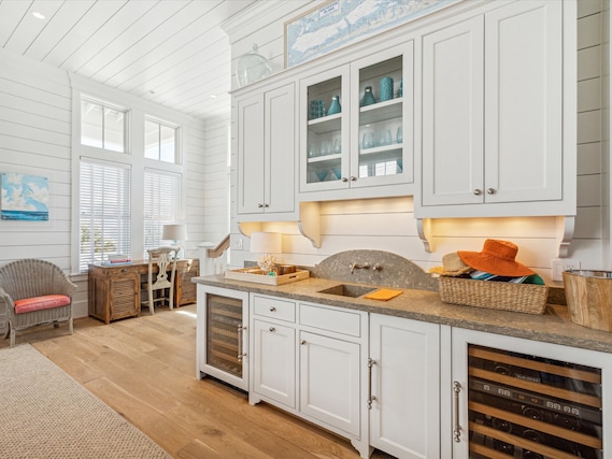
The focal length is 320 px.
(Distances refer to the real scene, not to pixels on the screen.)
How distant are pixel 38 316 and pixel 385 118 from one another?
415cm

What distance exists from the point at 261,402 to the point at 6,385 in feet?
6.95

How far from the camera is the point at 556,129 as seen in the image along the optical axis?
58.6 inches

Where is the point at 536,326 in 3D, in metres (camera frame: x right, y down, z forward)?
(0.98, 0.41, 1.36)

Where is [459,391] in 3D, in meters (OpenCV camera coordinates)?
(0.71, 0.75, 1.47)

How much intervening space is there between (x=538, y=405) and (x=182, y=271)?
16.1 ft

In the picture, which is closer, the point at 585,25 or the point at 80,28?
the point at 585,25

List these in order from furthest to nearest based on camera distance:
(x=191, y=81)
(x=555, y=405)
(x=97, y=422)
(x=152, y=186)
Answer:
(x=152, y=186), (x=191, y=81), (x=97, y=422), (x=555, y=405)

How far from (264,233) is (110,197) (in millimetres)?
3375

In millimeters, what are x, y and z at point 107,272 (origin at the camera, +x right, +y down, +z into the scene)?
(-2632, 568, 4182)

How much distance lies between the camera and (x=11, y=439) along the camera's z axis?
192 centimetres

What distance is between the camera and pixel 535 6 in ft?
5.07

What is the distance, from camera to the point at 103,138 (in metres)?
4.73

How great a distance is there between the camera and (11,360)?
9.90ft

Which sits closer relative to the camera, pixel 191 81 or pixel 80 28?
pixel 80 28

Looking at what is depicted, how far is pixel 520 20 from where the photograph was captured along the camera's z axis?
158 centimetres

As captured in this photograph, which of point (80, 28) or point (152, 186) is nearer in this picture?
point (80, 28)

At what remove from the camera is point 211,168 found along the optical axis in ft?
19.6

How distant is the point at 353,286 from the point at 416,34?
1.67 meters

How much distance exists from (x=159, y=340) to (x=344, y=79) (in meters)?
3.34

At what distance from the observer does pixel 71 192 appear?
4.30 meters

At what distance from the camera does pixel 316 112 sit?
7.57 feet

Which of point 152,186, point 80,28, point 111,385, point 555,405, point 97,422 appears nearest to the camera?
point 555,405
